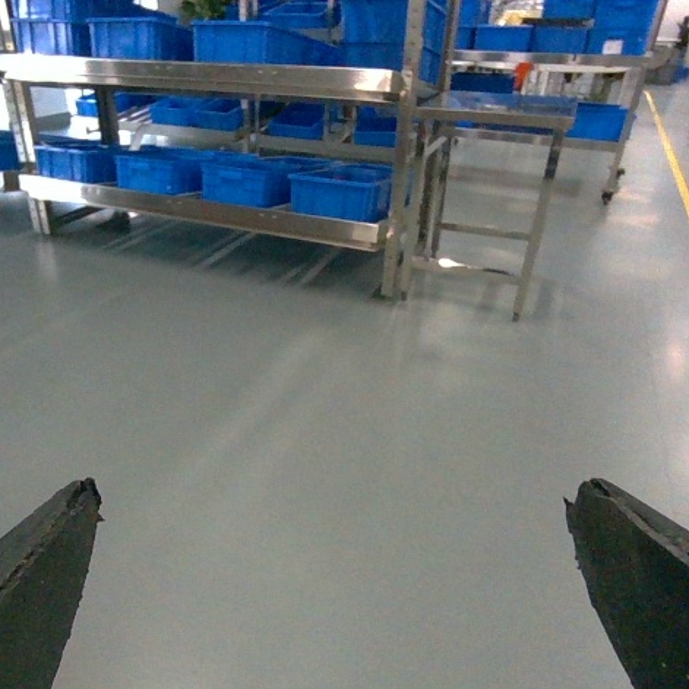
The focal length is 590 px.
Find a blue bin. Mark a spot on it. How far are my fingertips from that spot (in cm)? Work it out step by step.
Where the fingertips would meet: pixel (330, 496), depth ≈ 10.1 cm
Blue bin: pixel (353, 193), depth ≈ 226.2 cm
Forward = object depth - fingertip depth = 226.2 - 10.1 = 216.1 cm
Right of the fingertips ≈ 27.8 cm
Down from the fingertips ≈ -67.6 cm
Distance = √(forward² + right² + down²) = √(216.1² + 27.8² + (-67.6)²) = 228.1 cm
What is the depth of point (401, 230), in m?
2.390
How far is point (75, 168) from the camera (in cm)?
275.9
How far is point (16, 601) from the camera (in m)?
0.073
